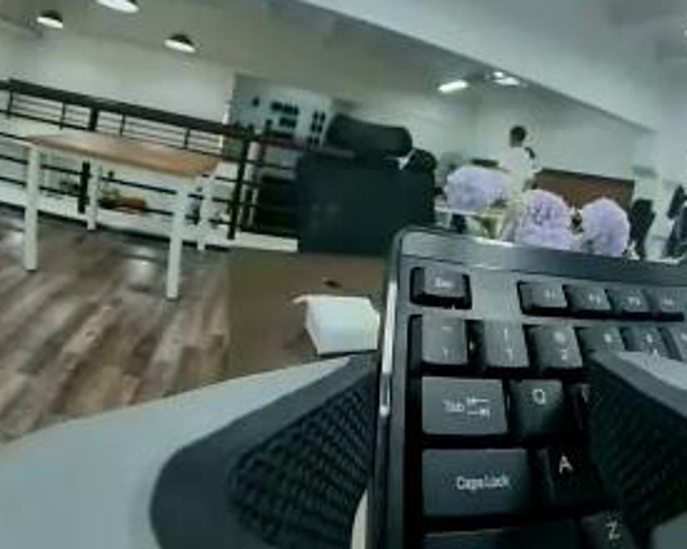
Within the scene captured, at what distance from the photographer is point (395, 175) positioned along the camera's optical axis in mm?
1442

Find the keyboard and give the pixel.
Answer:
(663, 343)

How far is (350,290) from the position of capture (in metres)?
0.819

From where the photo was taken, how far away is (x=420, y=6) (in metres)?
2.503

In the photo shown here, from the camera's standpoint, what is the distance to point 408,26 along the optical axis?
2556 millimetres

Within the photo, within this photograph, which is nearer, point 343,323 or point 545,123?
point 343,323

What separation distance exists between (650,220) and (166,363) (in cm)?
458.4

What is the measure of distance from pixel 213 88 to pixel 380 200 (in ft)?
14.630

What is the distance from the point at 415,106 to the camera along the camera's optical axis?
4613 mm

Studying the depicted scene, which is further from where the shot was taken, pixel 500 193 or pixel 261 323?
pixel 261 323

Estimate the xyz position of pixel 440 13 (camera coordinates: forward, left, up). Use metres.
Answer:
(2.540, -0.692, 2.129)

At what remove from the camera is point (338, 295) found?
2.574 ft

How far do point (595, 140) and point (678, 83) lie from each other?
143.0 centimetres

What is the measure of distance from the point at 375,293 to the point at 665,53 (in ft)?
15.413

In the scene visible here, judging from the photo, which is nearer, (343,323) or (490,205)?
(490,205)

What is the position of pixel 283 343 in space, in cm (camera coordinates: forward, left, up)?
(58.5, 8.7, -10.0)

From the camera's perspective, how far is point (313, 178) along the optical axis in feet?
4.416

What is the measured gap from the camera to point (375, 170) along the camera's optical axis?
1.417 metres
